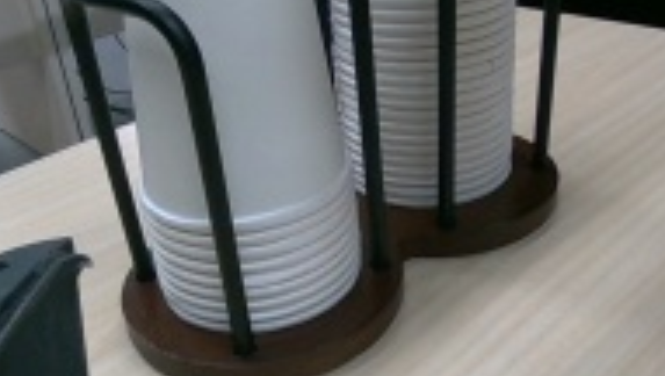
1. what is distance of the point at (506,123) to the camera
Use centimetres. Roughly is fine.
32
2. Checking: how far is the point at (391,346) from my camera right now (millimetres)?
258
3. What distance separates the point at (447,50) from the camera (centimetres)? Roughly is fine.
26
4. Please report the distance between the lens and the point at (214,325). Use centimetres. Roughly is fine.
25
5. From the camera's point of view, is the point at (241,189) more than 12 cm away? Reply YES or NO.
YES
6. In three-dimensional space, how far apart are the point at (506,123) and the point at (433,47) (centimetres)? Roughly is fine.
6
